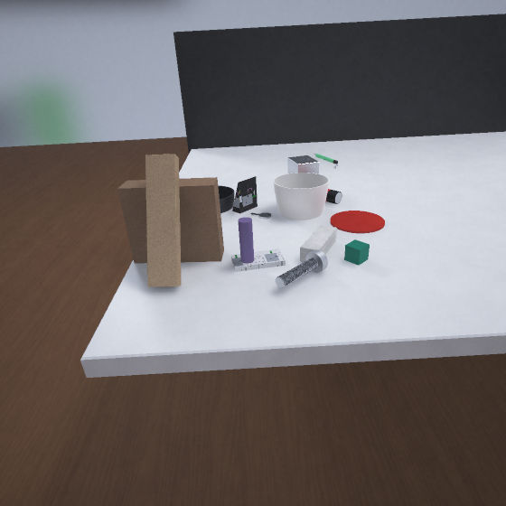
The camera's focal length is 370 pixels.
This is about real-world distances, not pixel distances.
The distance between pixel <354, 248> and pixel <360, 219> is 0.16 m.
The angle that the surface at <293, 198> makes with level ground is 83°.
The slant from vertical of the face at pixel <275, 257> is 89°.
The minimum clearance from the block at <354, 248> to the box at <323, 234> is 0.03 m.
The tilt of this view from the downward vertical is 62°.
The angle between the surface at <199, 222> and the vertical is 0°.
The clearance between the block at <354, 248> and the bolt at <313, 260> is 0.04 m.
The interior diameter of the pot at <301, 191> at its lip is 0.10 m.
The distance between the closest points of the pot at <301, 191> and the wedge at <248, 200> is 0.04 m.
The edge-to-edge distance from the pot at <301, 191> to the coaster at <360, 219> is 0.02 m.
